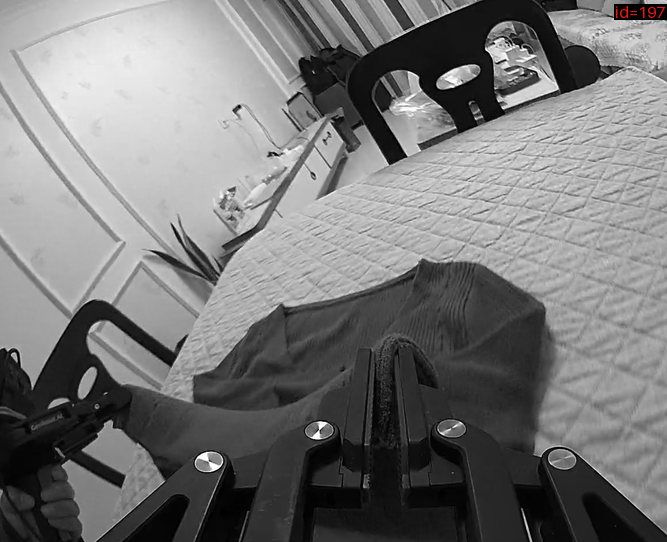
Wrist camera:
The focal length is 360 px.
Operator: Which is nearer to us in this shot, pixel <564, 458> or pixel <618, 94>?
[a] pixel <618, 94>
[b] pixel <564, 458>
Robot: b
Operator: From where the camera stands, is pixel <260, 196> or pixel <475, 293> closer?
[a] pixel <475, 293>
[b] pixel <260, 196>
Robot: a
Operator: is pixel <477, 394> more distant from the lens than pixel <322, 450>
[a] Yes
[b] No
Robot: a
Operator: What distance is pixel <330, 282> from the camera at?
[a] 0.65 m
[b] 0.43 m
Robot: b
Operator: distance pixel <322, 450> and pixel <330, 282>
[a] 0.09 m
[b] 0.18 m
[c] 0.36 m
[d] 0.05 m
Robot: c
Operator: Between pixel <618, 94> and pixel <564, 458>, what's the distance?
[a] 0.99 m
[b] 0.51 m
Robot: b
